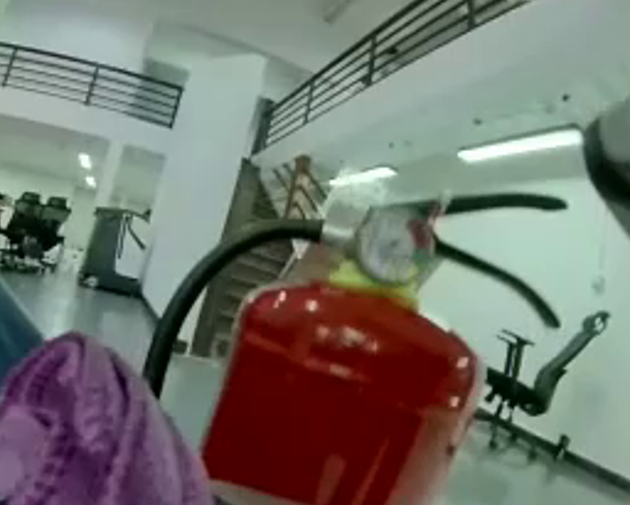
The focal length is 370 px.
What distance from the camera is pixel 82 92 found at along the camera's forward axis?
4.425 m

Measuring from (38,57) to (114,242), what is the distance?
3.233m

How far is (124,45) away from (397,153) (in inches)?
158.44

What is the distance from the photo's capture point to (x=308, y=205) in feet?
14.495

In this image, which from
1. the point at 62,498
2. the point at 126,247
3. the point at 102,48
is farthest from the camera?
the point at 102,48

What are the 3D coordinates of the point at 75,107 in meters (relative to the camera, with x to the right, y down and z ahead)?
(-3.180, -2.224, 4.401)

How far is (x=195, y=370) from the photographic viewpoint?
5.872ft

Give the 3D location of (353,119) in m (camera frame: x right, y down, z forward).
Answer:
(0.430, -1.340, 3.969)

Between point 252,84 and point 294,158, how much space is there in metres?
2.433

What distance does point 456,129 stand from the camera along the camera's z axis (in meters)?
3.607

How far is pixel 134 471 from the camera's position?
0.061m

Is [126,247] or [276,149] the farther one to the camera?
[276,149]

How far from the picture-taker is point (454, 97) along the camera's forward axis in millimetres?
3050

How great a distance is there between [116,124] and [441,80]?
13.620 feet

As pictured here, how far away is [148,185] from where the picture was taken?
16.755 feet

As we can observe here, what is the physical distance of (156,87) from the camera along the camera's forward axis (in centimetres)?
504.3

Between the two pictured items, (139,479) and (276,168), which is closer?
(139,479)

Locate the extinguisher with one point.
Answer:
(338, 407)
